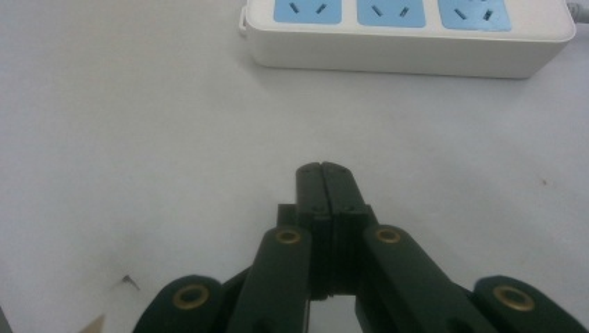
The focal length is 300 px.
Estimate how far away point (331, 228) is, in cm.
7.8
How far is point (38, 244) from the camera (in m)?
0.136
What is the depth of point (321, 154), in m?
0.154
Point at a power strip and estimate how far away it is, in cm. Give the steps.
Pixel: (492, 38)
Edge pixels: (247, 38), (570, 38)
Size in pixels = 570 - 247 = 323 px
Physical size ≈ 15.9 cm
Depth = focal length * physical size / size in pixels = 300 * 15.9 / 323 = 14.8 cm
